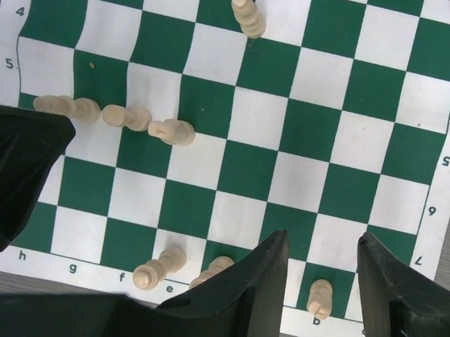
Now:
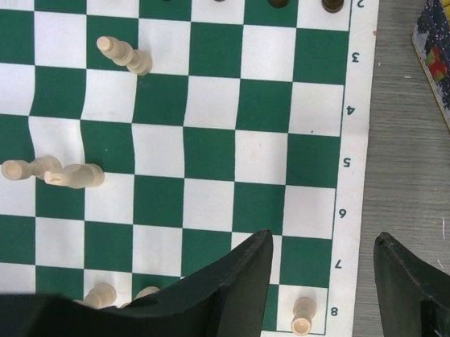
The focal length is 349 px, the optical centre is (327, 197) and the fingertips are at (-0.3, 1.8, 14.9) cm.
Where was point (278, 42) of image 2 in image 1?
[399, 28]
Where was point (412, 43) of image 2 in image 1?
out of view
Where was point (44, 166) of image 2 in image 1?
[138, 117]
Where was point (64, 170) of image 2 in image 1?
[167, 124]
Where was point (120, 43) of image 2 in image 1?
[252, 2]
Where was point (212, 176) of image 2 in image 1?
[307, 153]
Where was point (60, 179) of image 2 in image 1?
[166, 133]
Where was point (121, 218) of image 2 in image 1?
[205, 182]
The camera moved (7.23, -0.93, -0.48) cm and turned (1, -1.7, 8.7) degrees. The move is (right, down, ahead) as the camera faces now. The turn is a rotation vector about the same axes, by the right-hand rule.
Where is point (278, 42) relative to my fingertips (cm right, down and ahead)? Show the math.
Match in image 1: (399, 28)
Lens distortion: small
Corrected for the turn = (399, 28) rotated by (-1, 1.7, -8.7) degrees = (383, 25)
Disparity in x = 383 - 278 = 105 px
Pixels from centre = 383 - 327 = 56 px
Depth = (focal length * move right - pixels from centre * move ahead) / disparity = (349 * 7.23 - 56 * (-0.48)) / 105 = (2523.27 - (-26.88)) / 105 = 2550.15 / 105 = 24.3 cm
Right of the camera = (x - centre x) * depth / focal length = (278 - 327) * 24.3 / 349 = -3.4 cm
Down from the camera = (y - centre y) * depth / focal length = (42 - 197) * 24.3 / 349 = -10.8 cm
Offset = (right, down, depth) - fingertips = (-3.4, -10.8, 24.3) - (-0.3, 1.8, 14.9) = (-3.1, -12.6, 9.4) cm
Would the fingertips close on that exact spot? no
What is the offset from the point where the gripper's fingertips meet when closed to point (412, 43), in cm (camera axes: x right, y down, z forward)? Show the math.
Match in image 1: out of view, so can't triangulate
Depth ≈ 24.1 cm
Right of the camera = (x - centre x) * depth / focal length = (412 - 327) * 24.1 / 349 = 5.9 cm
Down from the camera = (y - centre y) * depth / focal length = (43 - 197) * 24.1 / 349 = -10.6 cm
Offset = (right, down, depth) - fingertips = (5.9, -10.6, 24.1) - (-0.3, 1.8, 14.9) = (6.2, -12.4, 9.2) cm
Would the fingertips close on that exact spot? no
